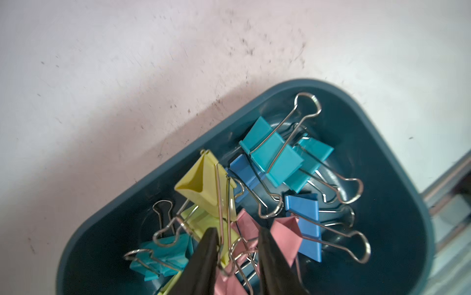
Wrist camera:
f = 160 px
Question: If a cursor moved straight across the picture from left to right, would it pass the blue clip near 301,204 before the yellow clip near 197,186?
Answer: no

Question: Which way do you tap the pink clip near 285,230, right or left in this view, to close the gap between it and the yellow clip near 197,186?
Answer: left

